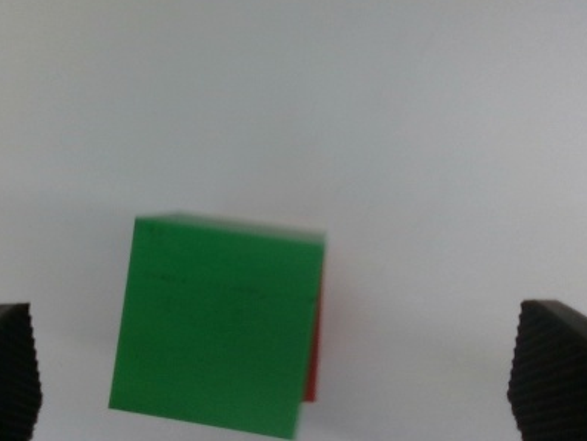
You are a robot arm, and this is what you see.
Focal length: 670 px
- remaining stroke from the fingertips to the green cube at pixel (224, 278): 4 centimetres
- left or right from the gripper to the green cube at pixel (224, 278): left
